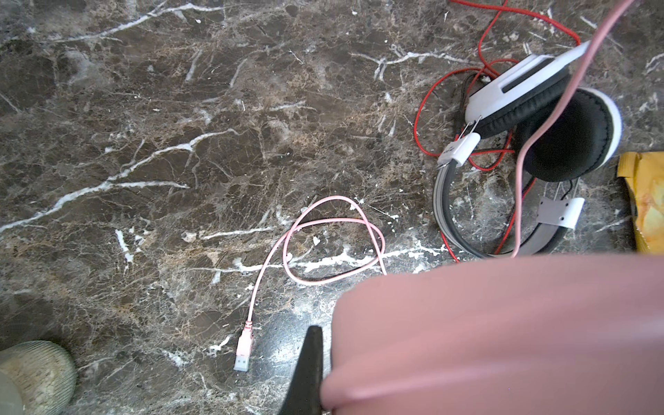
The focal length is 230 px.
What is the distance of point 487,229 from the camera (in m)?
0.317

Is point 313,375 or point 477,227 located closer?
point 313,375

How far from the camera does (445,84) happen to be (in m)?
0.329

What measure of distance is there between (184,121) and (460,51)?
38.8 centimetres

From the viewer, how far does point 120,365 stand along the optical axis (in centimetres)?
25.8

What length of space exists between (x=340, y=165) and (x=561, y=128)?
10.01 inches

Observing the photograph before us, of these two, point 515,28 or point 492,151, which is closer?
point 492,151

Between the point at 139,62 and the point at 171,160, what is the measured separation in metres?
0.123

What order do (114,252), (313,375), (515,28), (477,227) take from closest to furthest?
(313,375)
(114,252)
(477,227)
(515,28)

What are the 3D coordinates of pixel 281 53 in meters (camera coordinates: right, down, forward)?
(-0.062, -0.191, 0.307)

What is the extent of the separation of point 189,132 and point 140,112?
0.200 ft

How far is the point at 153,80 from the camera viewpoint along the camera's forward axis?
0.287 metres

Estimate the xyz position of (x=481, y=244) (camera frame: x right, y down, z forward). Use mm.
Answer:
(207, 46, 315)

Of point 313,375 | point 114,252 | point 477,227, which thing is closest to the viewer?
point 313,375

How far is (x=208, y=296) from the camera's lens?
0.273m

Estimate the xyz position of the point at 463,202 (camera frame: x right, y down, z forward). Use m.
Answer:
(0.184, -0.006, 0.317)

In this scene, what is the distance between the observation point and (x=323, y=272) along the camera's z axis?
29.0 cm

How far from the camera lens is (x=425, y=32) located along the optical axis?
332mm

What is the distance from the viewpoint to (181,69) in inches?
11.46

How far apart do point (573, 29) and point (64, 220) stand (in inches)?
29.05

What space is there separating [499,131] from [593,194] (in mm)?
215

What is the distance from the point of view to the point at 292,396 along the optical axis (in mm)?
61

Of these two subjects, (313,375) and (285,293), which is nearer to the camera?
(313,375)
